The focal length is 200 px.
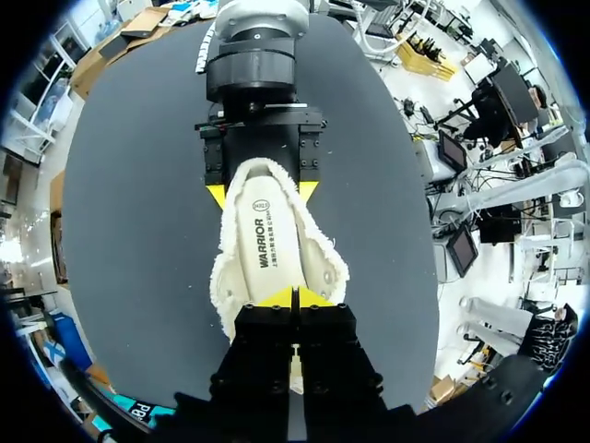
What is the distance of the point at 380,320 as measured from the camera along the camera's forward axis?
23.0cm

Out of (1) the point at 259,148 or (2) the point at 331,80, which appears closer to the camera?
(1) the point at 259,148

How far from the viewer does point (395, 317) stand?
9.20 inches

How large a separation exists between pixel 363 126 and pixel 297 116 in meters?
0.144

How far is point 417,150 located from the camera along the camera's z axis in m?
0.858

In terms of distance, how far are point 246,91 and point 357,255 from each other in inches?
8.42

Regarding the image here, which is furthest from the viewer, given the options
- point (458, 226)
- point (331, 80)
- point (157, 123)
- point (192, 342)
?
point (458, 226)

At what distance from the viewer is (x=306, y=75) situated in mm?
257

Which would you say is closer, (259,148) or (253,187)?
(253,187)

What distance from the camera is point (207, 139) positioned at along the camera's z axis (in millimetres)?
176

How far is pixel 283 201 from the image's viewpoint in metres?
0.195

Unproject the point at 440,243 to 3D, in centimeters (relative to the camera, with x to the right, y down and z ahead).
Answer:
(74.0, 13.9, 80.3)

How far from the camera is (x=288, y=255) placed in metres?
0.194

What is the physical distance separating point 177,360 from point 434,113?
85.41 inches

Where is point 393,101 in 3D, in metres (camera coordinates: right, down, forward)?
(0.175, -0.209, 0.278)

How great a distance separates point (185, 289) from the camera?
0.199 metres

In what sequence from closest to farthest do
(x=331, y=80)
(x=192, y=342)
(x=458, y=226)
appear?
1. (x=192, y=342)
2. (x=331, y=80)
3. (x=458, y=226)

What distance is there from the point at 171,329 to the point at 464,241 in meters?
1.202

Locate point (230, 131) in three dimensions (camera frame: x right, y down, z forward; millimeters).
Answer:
(-86, -111, 229)

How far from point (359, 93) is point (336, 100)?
5.0cm

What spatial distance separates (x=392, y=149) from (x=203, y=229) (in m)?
0.287

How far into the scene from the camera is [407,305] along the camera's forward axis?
9.40 inches
